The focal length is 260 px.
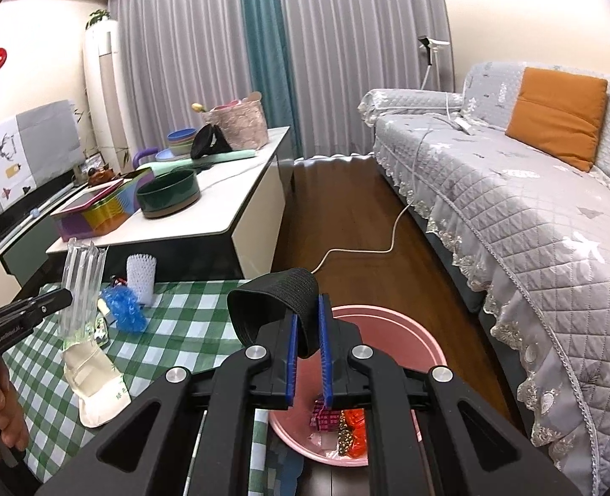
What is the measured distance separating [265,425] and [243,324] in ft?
0.560

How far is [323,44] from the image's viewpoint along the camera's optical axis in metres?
1.610

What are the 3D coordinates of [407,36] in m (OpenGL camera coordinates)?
(0.843, 1.741, -1.474)

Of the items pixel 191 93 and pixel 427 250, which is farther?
pixel 191 93

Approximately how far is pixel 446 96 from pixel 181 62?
7.106 ft

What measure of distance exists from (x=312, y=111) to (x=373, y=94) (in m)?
0.707

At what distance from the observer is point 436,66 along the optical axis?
146.0 centimetres

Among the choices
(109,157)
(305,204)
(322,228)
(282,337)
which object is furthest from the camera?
(109,157)

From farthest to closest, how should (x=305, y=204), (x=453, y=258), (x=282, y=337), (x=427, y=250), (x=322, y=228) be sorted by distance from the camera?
(x=305, y=204) → (x=322, y=228) → (x=427, y=250) → (x=453, y=258) → (x=282, y=337)

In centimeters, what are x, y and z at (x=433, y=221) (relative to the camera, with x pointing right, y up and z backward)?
(40.5, 8.0, -74.1)

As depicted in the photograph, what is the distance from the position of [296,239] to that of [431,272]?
57.1cm

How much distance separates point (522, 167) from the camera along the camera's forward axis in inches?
19.08

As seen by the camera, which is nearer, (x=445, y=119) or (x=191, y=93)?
(x=445, y=119)

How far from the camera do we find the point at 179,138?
81.0cm

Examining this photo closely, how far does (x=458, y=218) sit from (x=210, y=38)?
229.0 centimetres

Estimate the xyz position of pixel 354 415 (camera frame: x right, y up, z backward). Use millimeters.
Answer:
(98, -333, -429)

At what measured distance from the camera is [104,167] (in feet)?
1.714

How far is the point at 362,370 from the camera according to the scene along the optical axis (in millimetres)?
71

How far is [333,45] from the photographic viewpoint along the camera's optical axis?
161.0 cm

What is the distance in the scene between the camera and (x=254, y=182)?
1.841ft

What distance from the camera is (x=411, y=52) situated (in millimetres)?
1555

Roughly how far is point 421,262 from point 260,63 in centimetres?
190.6

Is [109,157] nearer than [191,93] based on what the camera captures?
Yes
